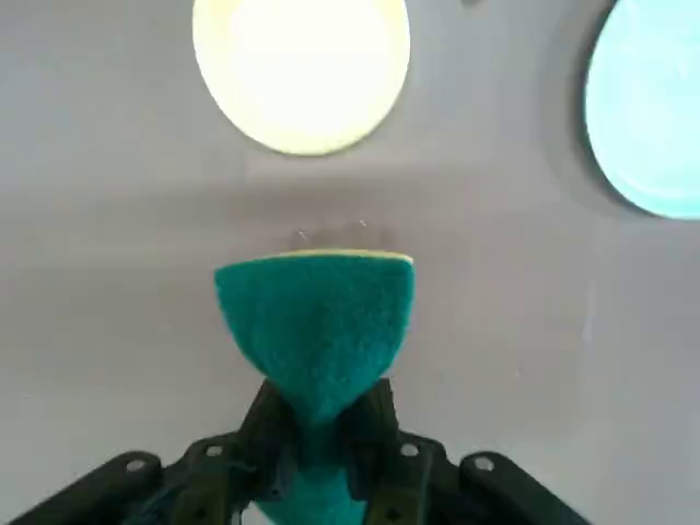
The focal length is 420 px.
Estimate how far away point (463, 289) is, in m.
0.335
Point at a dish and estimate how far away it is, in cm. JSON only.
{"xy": [301, 72], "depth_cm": 27.2}
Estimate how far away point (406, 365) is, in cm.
35.8
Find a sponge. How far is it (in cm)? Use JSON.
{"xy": [315, 317], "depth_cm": 11.9}
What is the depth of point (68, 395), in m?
0.359
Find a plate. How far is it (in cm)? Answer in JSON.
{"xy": [650, 108], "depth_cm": 28.8}
